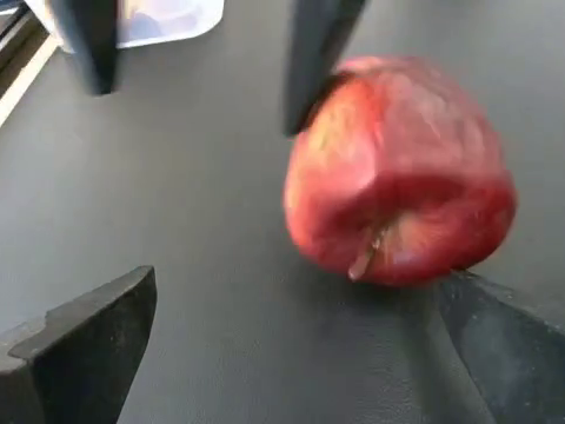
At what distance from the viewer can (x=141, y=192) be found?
6.93 inches

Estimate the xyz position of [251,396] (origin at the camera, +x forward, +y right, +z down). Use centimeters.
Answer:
(11.8, -1.0, 5.8)

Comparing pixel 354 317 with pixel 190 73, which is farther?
pixel 190 73

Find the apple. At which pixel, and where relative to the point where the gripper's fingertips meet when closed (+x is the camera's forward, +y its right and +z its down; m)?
(397, 177), offset (-0.023, 0.021, -0.028)

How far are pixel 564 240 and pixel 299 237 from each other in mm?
99

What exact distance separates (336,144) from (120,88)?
0.19 metres

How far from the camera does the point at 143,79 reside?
0.780 feet

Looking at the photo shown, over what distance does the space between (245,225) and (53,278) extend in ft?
0.27

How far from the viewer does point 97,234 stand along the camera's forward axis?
16.4 cm

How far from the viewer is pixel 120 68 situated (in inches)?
9.81

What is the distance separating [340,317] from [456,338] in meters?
0.04

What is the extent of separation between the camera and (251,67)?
230 mm

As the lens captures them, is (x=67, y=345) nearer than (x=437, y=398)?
Yes

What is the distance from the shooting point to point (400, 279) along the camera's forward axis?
109 millimetres

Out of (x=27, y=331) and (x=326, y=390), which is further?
(x=326, y=390)

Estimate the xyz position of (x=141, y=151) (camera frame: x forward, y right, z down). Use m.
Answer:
(0.194, -0.073, -0.031)

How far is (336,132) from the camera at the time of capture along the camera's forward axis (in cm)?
9.4

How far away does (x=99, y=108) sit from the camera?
22.3 centimetres
